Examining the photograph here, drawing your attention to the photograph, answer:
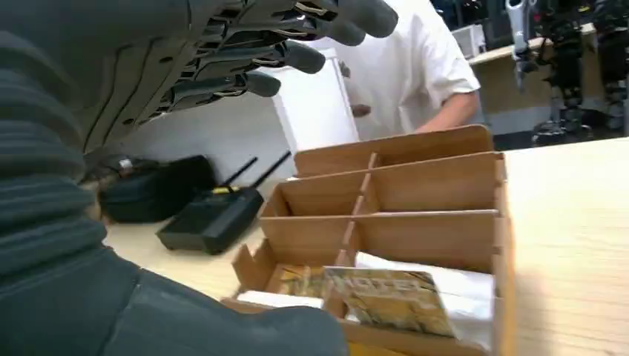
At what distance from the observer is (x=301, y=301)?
248 millimetres

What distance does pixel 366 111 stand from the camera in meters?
0.861

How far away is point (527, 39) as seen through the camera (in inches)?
62.28

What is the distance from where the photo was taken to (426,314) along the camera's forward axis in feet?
0.516

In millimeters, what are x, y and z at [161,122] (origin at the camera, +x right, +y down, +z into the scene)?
(-443, -168, 875)

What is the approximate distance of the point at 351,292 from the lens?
0.553ft

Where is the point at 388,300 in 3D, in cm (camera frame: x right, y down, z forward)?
(3.3, 5.9, 16.1)

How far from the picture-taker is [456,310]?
0.184 metres

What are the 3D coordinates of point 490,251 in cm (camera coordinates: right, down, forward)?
(11.2, 4.5, 21.1)

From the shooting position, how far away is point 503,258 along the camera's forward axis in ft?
0.591

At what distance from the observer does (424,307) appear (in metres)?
0.154

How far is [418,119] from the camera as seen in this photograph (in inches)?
33.55
